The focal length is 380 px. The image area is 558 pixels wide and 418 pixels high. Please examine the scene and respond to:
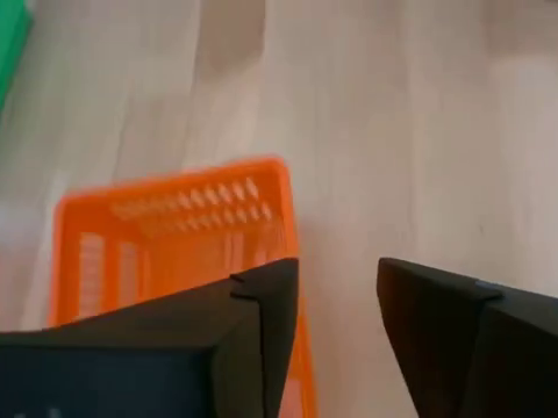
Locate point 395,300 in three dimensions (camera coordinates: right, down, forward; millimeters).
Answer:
(29, 22, 90)

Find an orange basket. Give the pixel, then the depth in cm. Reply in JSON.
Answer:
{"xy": [173, 221], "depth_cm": 23.2}

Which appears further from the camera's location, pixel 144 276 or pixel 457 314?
pixel 144 276

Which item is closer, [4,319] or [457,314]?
[457,314]

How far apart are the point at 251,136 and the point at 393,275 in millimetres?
191

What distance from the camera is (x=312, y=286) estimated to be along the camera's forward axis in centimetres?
22.2

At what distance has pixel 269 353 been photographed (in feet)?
0.215

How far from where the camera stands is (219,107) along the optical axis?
11.03 inches

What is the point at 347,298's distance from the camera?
21.3cm

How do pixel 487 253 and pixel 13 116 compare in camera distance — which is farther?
pixel 13 116

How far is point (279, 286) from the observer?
7.9 cm

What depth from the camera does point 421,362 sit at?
0.245 ft

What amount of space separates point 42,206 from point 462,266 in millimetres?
306

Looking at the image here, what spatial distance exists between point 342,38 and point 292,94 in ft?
0.176

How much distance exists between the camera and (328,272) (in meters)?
0.221

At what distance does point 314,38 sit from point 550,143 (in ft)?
0.554

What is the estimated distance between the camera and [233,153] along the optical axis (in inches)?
10.42

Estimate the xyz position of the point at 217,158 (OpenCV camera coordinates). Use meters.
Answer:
(-0.042, -0.035, 0.268)
